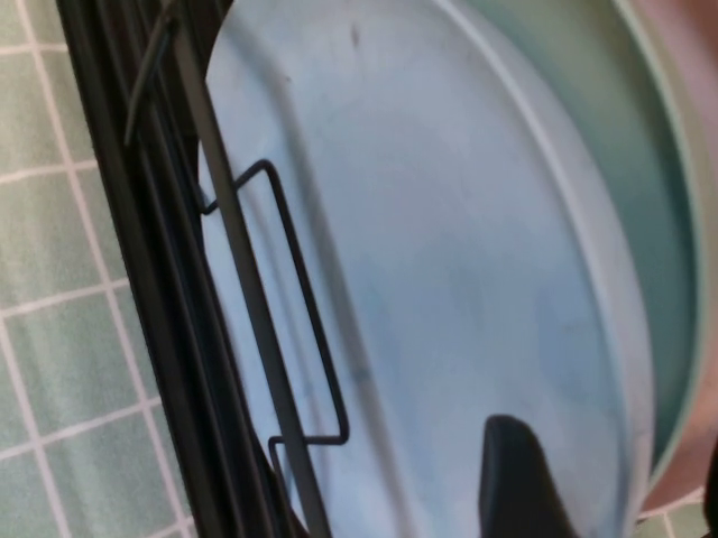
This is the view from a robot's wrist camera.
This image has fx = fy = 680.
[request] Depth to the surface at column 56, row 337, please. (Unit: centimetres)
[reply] 25.3 centimeters
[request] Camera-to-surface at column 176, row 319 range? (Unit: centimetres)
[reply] 26.0 centimeters
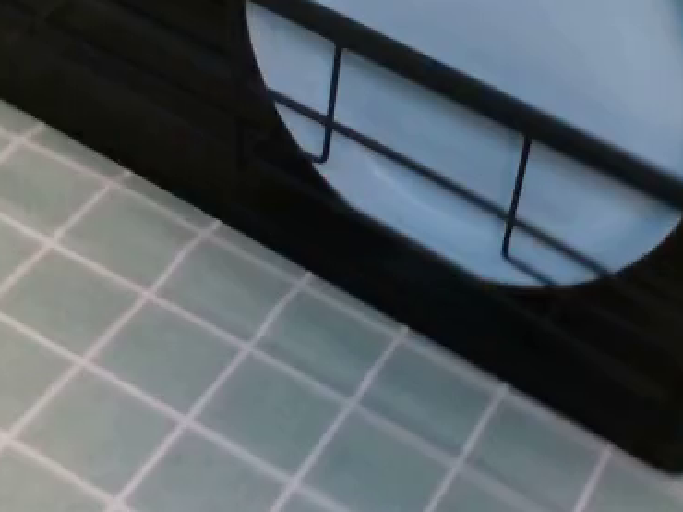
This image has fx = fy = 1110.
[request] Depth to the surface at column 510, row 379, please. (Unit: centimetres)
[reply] 44.1 centimeters
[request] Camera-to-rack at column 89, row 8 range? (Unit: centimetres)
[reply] 54.9 centimeters
